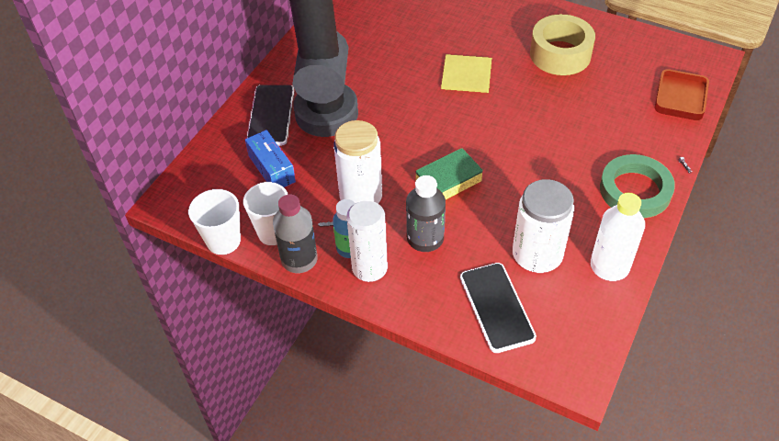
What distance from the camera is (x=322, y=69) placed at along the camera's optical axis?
52.81 inches

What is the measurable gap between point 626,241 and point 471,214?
0.260 meters

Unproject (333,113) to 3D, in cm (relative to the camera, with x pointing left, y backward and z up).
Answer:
(9.4, -144.0, 18.2)

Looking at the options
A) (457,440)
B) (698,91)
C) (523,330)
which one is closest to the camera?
(523,330)

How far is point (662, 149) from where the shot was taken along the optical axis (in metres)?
1.418

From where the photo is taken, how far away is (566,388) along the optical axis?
1.154 metres

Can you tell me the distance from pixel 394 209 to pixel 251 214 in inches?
9.28

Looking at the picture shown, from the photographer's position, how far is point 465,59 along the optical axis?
155.6 cm

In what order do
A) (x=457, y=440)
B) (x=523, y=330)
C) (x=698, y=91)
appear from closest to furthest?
(x=523, y=330), (x=698, y=91), (x=457, y=440)

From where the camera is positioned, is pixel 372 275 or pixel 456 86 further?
pixel 456 86

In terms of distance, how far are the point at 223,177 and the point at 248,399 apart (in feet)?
2.870

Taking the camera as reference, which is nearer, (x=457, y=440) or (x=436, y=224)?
(x=436, y=224)

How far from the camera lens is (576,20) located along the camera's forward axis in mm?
1553

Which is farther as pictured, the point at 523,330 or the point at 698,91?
the point at 698,91

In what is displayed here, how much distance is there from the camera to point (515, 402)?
2132 mm

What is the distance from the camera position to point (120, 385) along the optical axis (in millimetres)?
2189

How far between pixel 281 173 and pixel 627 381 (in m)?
1.219

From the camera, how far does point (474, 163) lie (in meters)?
1.371

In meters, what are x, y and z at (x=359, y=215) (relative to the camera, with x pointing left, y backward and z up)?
(0.041, -1.176, 0.007)

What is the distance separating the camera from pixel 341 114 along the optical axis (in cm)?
143.8

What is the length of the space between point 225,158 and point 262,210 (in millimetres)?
166

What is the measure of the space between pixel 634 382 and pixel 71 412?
1571 millimetres

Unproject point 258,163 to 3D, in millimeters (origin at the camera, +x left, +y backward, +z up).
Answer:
(214, -1389, 92)
